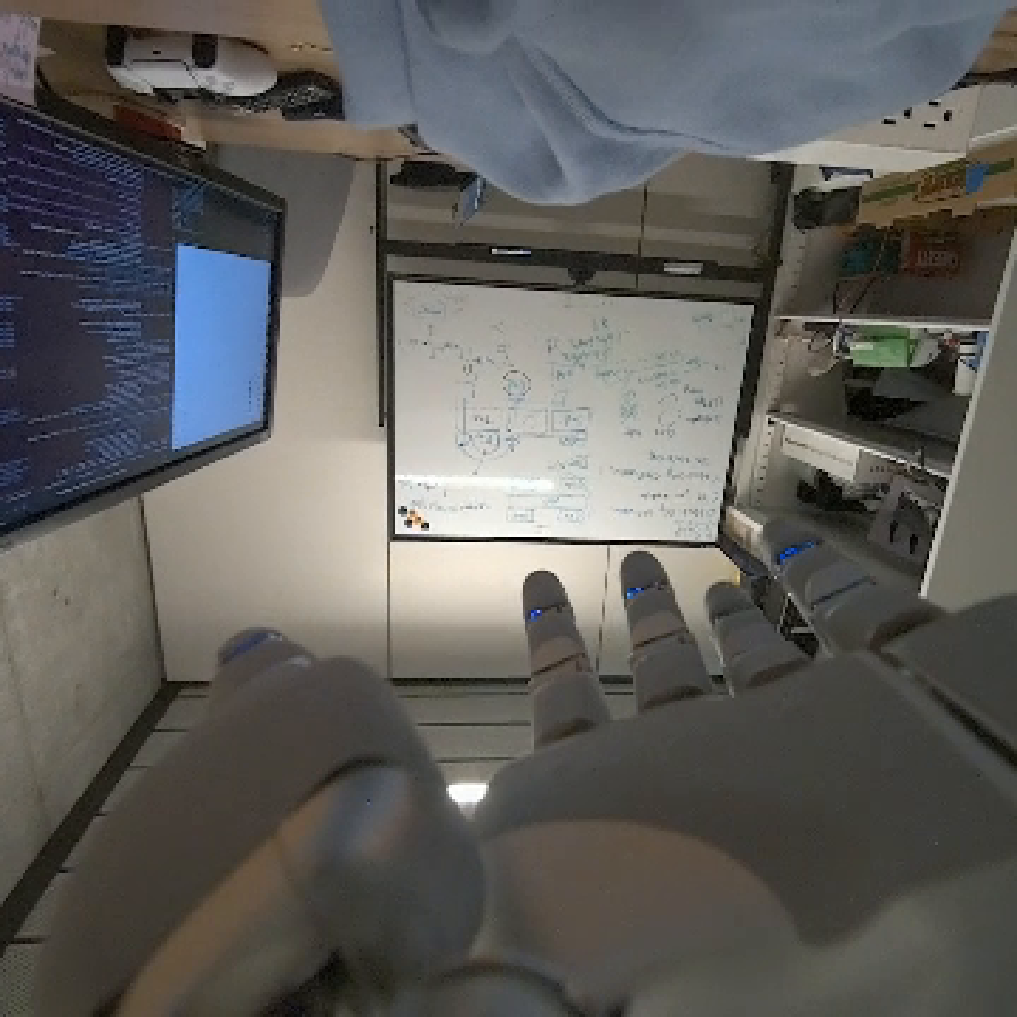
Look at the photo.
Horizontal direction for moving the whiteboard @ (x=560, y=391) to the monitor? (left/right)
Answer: left
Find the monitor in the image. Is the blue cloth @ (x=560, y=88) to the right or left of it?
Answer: right
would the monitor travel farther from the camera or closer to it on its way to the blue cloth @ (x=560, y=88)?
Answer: closer
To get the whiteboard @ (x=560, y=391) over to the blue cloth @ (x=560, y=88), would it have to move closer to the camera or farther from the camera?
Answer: closer
